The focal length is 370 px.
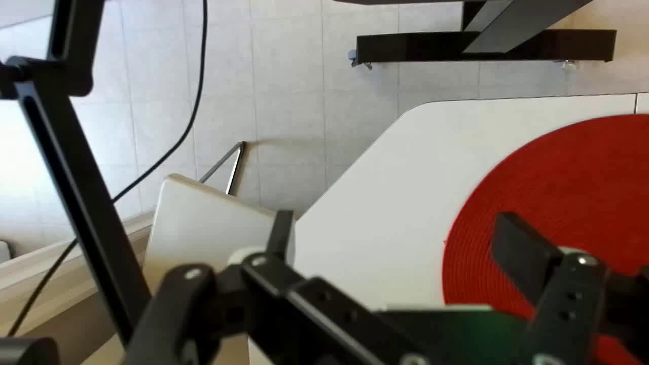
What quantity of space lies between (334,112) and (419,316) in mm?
1122

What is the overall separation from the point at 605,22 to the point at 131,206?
1628 millimetres

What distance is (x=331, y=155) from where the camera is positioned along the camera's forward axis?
1.210 metres

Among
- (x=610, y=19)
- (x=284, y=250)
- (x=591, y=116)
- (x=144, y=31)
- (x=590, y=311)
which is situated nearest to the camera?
(x=590, y=311)

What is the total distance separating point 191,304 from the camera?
9.5 centimetres

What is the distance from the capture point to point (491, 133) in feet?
1.375

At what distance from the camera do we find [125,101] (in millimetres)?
1311

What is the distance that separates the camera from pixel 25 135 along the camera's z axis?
4.664ft

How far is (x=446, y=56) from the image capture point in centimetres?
103.0

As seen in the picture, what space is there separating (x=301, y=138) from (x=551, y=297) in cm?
115.1

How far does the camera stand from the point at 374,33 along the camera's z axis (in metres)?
1.128

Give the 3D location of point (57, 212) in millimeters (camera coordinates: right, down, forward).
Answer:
(-1054, 112, 1459)

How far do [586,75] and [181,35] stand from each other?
1235mm

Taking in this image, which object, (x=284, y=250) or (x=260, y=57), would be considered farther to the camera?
(x=260, y=57)

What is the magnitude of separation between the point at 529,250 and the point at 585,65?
1.171m

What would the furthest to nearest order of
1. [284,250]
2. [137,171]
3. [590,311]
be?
[137,171]
[284,250]
[590,311]

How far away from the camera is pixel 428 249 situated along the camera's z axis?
0.451m

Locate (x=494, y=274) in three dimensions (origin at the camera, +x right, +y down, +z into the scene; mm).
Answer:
(198, 106, 438)

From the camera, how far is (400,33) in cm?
104.5

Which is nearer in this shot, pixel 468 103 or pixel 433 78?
pixel 468 103

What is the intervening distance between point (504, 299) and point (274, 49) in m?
1.013

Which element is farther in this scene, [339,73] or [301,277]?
[339,73]

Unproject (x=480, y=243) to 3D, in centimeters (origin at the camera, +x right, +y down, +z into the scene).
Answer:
(18.2, 7.0, 43.7)
